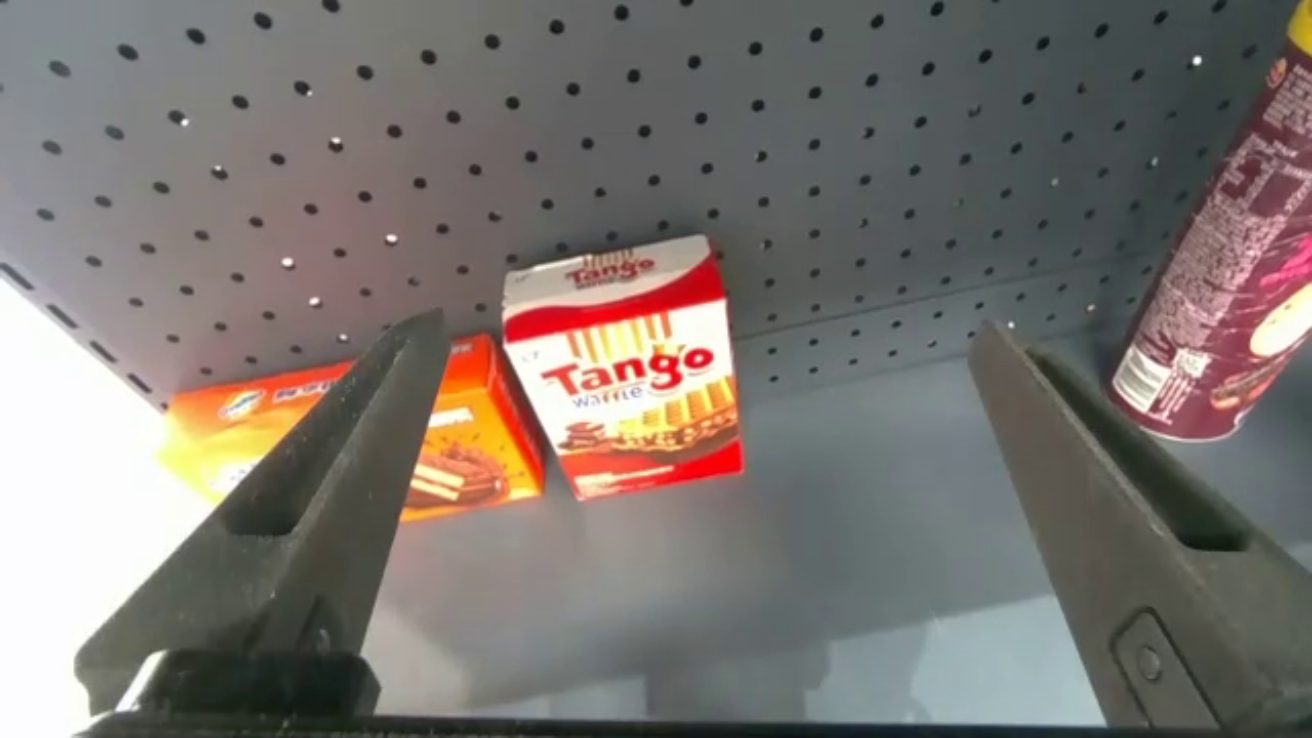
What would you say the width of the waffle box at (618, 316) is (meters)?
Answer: 0.096 meters
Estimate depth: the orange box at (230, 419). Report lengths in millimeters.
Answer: 334 millimeters
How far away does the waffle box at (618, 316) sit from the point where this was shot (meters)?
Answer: 0.293 meters
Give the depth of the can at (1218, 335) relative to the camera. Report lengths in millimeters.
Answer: 309 millimeters
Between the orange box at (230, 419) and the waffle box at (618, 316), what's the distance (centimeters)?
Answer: 20.4 centimeters
